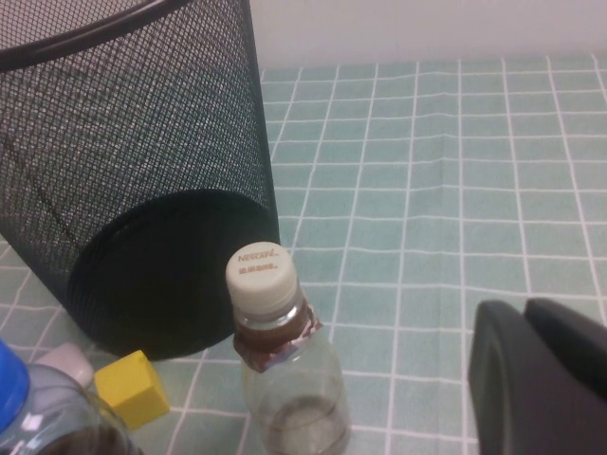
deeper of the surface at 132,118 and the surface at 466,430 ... The surface at 466,430
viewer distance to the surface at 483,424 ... 11.1 cm
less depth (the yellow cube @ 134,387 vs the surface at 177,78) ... The surface at 177,78
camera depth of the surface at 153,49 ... 32.5 cm
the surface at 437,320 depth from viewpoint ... 47.6 cm
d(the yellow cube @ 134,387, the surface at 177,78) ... 22.2 cm
